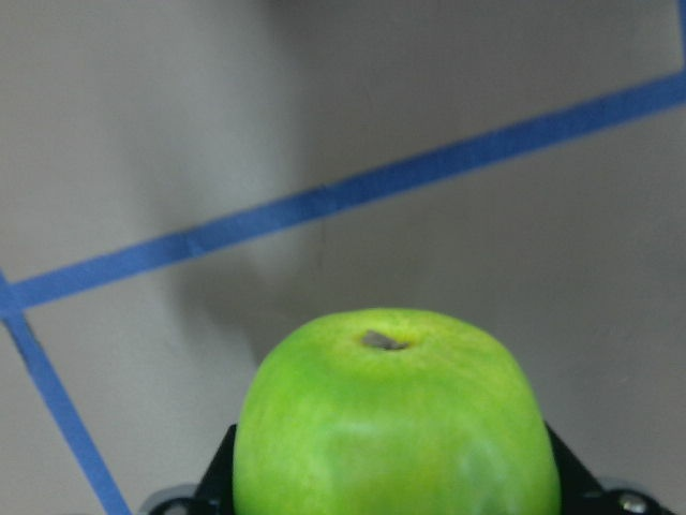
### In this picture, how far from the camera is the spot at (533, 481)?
About 11.4 cm from the camera.

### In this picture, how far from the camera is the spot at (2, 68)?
About 15.3 cm from the camera.

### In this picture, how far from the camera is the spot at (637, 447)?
About 20.0 cm from the camera.

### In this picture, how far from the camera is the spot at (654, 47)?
About 15.4 cm from the camera.

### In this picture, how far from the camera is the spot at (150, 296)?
About 17.6 cm from the camera.

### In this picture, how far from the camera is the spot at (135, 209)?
About 16.7 cm from the camera.

